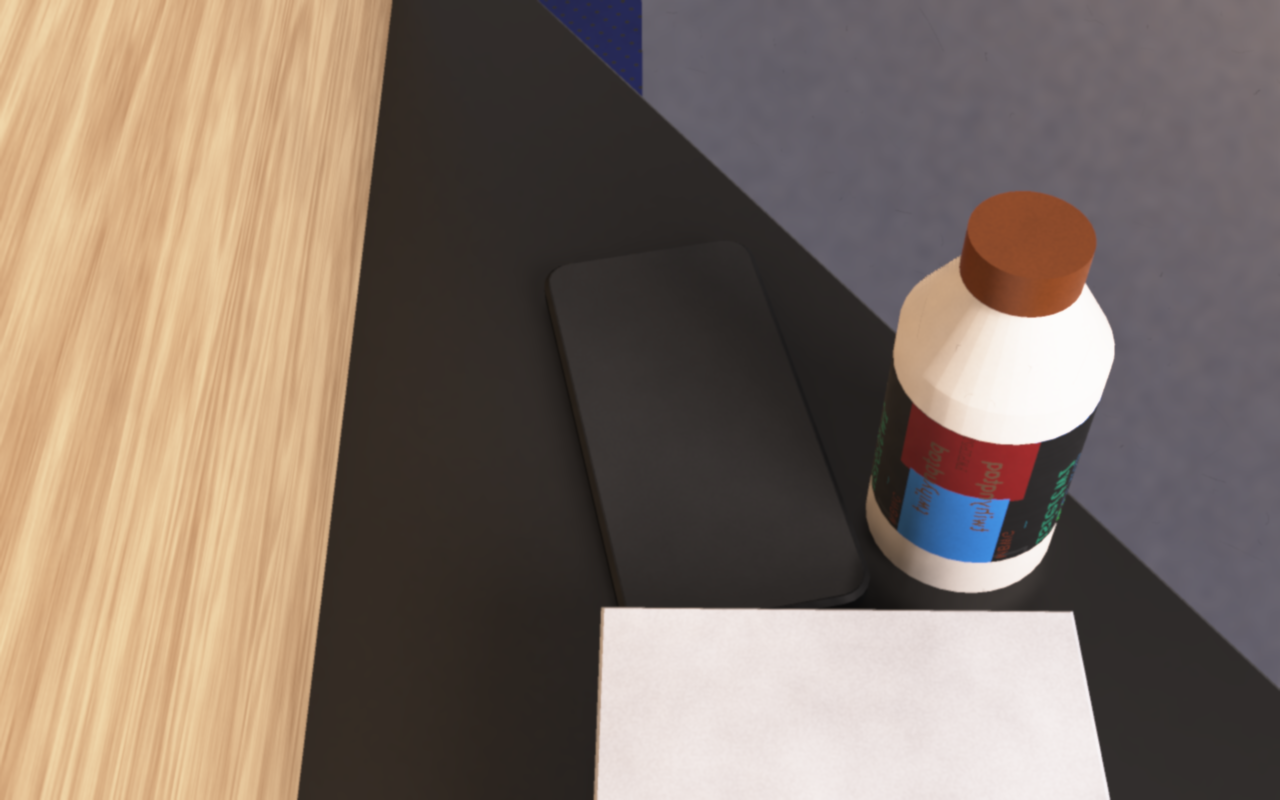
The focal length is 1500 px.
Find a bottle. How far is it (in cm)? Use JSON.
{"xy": [990, 398], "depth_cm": 36.3}
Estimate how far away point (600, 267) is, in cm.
49.7
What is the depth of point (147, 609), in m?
0.270
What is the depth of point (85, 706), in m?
0.237
